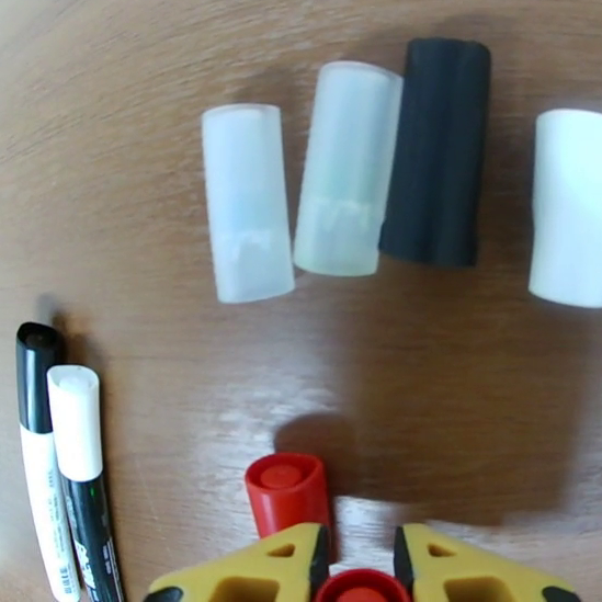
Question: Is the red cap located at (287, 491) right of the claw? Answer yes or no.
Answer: No.

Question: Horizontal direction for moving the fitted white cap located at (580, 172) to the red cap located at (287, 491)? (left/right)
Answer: Left.

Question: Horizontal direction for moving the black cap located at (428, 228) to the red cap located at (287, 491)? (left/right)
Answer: Left.

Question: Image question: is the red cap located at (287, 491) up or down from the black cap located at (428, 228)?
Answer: Down.

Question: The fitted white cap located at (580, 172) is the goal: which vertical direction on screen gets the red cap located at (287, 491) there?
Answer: Up.

